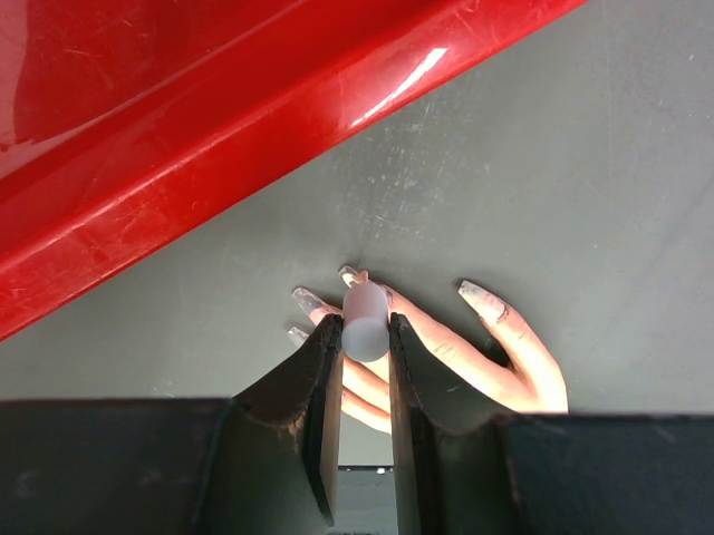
i need the depth for the nails near (483, 301)
[cm] Round it. Just the number. 20
i need the depth for the brush near (364, 318)
[cm] Round it. Just the number. 13
i need the depth for pixel (392, 137)
[cm] Round it. Just the number. 16
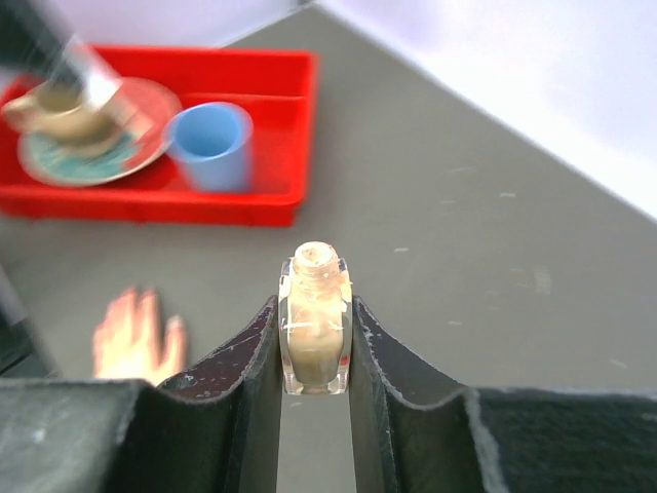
i need the depth for the plate near (74, 165)
[cm] Round it. Just the number. 57
i need the depth for the blue cup near (213, 144)
[cm] Round it. Just the number. 50
i need the depth for the open tan polish bottle near (314, 327)
[cm] Round it. Just the number. 11
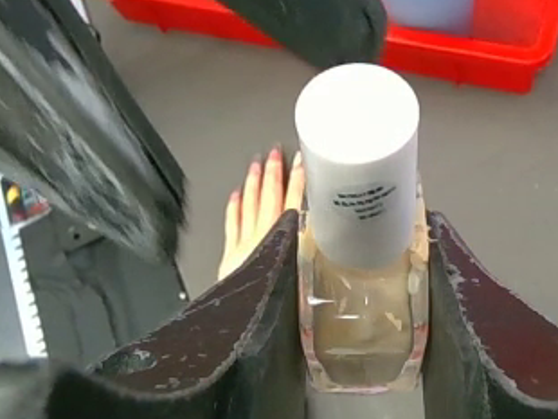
i need the depth for pixel (114, 171)
[cm] Round it. Just the number. 8
i need the depth for pixel (315, 340)
[cm] Round it. Just the number. 11
i need the depth for the white cap near (357, 157)
[cm] Round it. Just the number. 8
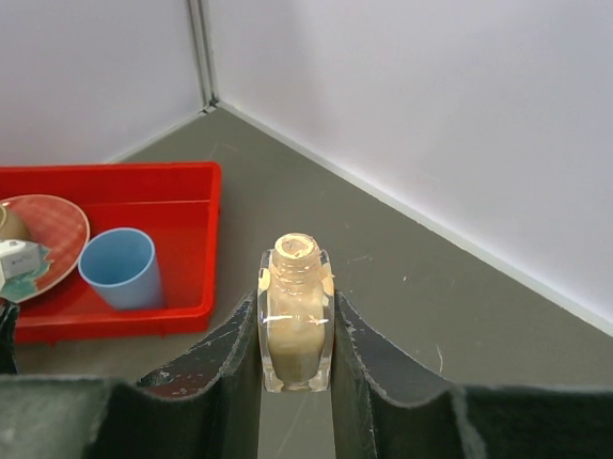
i need the depth for pixel (371, 37)
[cm] Round it. Just the number. 64
i need the depth for the blue cup near (121, 268)
[cm] Round it. Just the number. 55
i need the depth for the red tray near (128, 174)
[cm] Round it. Just the number. 69
